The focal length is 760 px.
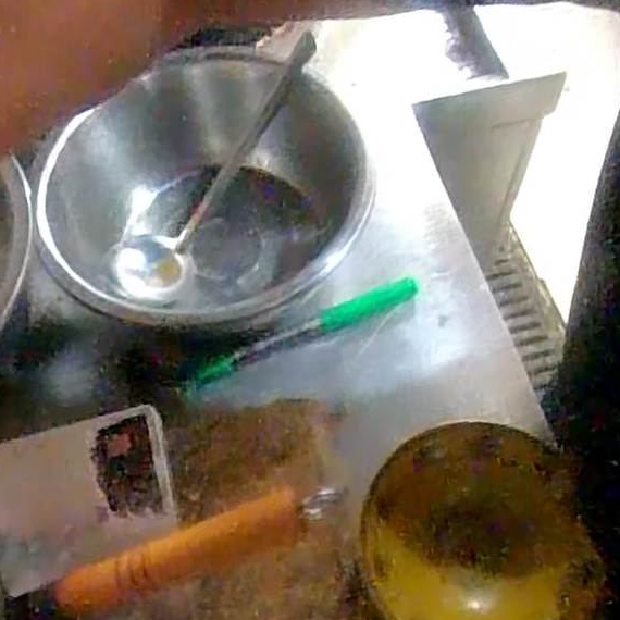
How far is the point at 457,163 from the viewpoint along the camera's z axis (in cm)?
114.6

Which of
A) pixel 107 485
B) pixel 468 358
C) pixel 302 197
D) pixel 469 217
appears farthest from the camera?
pixel 469 217

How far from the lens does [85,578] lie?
0.431 metres

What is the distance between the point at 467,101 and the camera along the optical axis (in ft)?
3.415

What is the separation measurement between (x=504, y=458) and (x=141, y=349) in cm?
35.5

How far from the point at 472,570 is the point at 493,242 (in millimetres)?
795

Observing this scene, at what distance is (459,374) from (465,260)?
13.8 cm

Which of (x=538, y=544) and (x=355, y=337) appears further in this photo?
(x=355, y=337)

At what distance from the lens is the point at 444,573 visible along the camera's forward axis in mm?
627

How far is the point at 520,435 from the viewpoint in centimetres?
63.5

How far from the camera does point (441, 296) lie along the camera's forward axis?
80.7cm

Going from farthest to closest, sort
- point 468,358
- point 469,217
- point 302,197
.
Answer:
point 469,217, point 302,197, point 468,358

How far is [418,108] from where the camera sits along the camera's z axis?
40.19 inches

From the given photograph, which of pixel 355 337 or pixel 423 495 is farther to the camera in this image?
pixel 355 337

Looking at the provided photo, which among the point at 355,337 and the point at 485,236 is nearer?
the point at 355,337

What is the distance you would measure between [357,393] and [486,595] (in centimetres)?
22.9

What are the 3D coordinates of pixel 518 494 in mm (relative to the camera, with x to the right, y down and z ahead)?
(174, 154, 632)

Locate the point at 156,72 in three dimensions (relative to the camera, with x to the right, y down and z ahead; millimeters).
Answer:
(-156, -240, 770)

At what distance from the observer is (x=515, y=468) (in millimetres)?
634

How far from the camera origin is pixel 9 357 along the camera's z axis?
70.7 cm

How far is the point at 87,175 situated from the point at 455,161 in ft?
1.848

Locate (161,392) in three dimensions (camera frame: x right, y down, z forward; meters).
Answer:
(-0.145, 0.080, 0.734)

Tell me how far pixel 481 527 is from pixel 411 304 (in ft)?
0.841
